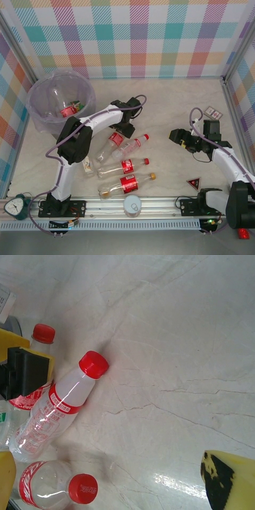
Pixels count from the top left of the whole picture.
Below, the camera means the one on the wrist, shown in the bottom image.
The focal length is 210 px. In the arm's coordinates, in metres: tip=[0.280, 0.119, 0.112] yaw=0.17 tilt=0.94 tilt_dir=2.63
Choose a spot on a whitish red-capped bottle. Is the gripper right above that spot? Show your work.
Whitish red-capped bottle: at (61, 404)
Spot straight below the gripper: (204, 433)
Gap right in the picture: about -0.151 m
Gap up in the picture: about 0.022 m
Picture right, in the arm's axes = (cos(yaw), sin(yaw)) = (cos(0.17), sin(0.17)) = (0.986, 0.169)
Picture up, in the arm's axes = (-sin(yaw), cos(yaw)) = (-0.169, 0.986)
Move = gap right * picture right + gap up * picture up = -0.151 * (0.986, 0.169) + 0.022 * (-0.169, 0.986) = (-0.153, -0.004) m
New position = tip + move = (0.280, 0.119) + (-0.153, -0.004) = (0.127, 0.115) m
Distance to move = sqrt((-0.153)^2 + (-0.004)^2) = 0.153 m
Lined up (within 0.02 m)? 0.153 >= 0.02, so no
